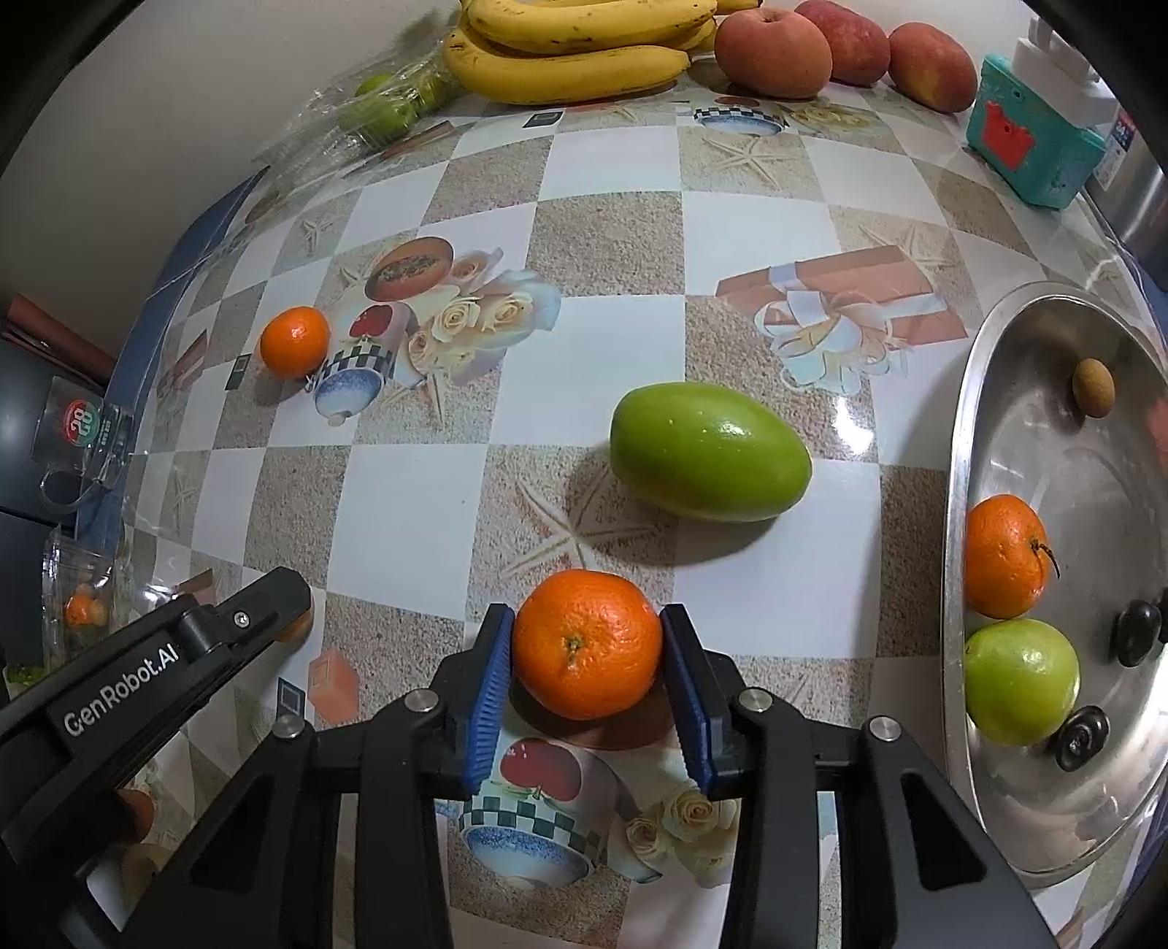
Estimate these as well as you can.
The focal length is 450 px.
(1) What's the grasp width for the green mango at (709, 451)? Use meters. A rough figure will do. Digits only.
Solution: 0.04
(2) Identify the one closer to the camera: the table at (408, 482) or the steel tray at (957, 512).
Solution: steel tray
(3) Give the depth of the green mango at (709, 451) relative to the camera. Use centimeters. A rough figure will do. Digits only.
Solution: 10
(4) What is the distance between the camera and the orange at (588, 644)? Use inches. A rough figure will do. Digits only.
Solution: 4
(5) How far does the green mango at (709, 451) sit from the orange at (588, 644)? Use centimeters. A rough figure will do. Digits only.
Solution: 5
